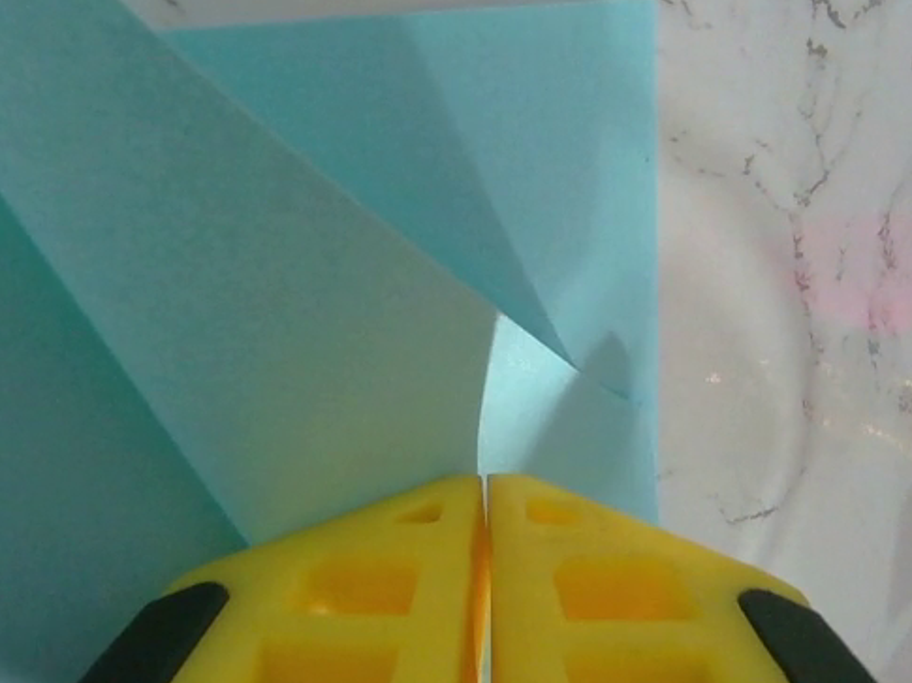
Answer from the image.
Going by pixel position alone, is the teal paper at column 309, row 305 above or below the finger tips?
above
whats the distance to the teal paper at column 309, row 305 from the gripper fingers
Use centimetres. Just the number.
4.0
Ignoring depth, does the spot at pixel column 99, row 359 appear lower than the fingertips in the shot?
no
